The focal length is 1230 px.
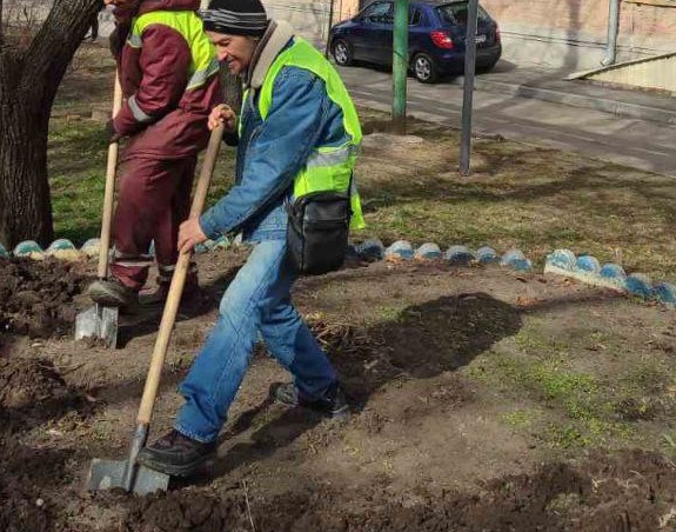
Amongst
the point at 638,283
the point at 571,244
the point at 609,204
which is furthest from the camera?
the point at 609,204

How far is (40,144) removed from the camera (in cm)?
733

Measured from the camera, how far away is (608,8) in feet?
79.2

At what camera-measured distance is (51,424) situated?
15.5 ft

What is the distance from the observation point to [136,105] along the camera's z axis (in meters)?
5.57

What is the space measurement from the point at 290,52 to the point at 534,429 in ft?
5.81

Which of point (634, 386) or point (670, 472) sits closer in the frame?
point (670, 472)

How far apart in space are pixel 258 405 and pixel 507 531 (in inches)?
53.1

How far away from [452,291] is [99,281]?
6.45 ft

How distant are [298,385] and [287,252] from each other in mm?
732

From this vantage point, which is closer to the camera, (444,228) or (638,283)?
(638,283)

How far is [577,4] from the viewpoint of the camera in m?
24.7

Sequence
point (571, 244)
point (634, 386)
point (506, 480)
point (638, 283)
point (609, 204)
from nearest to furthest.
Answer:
point (506, 480), point (634, 386), point (638, 283), point (571, 244), point (609, 204)

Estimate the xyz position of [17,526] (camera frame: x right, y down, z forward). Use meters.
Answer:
(-1.01, 0.82, 3.89)

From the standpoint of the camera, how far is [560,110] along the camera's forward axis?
56.9 ft

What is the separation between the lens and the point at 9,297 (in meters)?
6.02

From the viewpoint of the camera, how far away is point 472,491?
4.31 m

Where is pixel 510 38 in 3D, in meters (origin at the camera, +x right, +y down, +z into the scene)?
(3.60, -4.74, 25.70)

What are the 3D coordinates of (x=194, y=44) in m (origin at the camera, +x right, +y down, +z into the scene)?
(-0.65, -1.00, 5.55)

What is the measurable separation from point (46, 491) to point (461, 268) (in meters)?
3.47

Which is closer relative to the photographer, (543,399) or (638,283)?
(543,399)

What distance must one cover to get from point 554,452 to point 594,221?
5.09m

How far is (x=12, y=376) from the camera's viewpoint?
505cm
